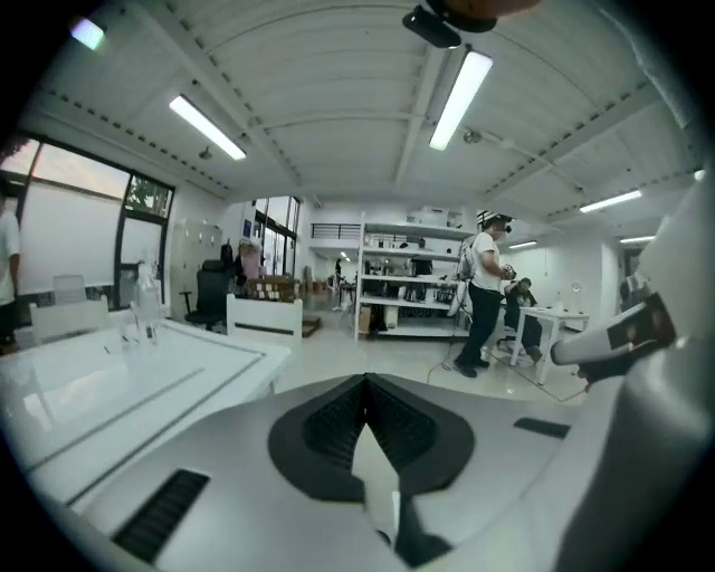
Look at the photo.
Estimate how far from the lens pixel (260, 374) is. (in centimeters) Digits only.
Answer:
25.6
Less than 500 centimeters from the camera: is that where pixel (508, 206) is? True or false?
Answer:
true
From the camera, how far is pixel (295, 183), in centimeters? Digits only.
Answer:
280.4
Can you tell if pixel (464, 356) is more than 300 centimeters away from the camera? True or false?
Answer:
false
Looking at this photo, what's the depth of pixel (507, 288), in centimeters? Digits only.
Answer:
239.3
